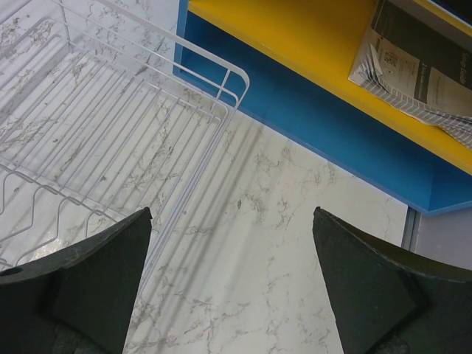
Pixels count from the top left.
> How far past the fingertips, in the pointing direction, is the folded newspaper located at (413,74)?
0.276 m
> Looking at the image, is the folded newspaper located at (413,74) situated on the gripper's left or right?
Right
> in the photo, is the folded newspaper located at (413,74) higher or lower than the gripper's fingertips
Higher
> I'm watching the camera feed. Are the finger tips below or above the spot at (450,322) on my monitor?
Above
